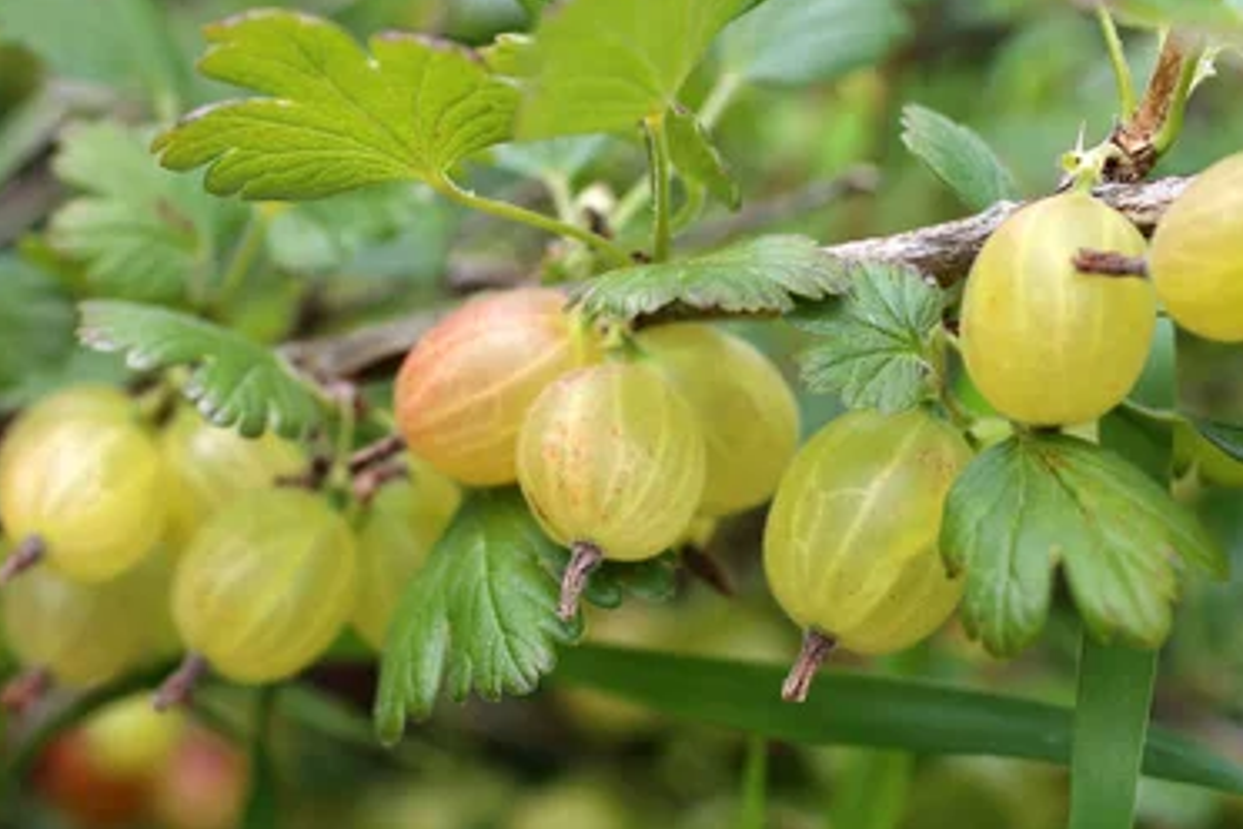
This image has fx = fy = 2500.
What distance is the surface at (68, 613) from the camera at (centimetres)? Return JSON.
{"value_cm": 25.3}
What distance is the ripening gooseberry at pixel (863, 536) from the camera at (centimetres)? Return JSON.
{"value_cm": 20.7}
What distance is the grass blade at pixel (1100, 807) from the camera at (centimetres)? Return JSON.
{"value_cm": 21.2}
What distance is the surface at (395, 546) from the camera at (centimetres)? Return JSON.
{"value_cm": 24.3}
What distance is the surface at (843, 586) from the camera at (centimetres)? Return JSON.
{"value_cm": 20.8}
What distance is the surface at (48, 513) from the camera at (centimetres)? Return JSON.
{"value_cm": 23.3}
